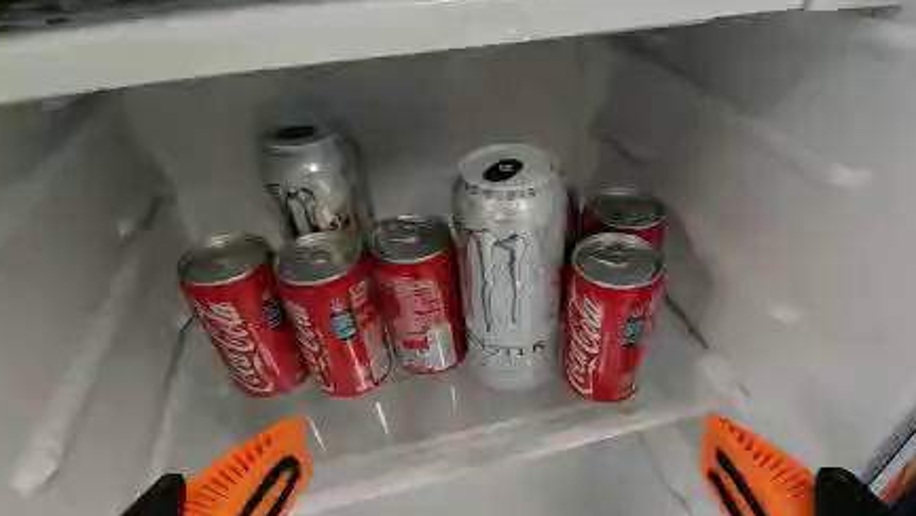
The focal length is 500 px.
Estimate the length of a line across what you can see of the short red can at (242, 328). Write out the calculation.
True size ≈ 10.8 cm
Opposite edges: (217, 237), (261, 393)
Apparent size = sqrt((261 - 217)^2 + (393 - 237)^2) = 162 px
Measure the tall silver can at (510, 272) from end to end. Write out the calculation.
True size ≈ 15.8 cm
Opposite edges: (510, 144), (510, 388)
Apparent size = 388 - 144 = 244 px
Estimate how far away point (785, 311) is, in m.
0.297
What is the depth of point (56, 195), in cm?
27.3
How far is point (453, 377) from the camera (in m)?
0.364
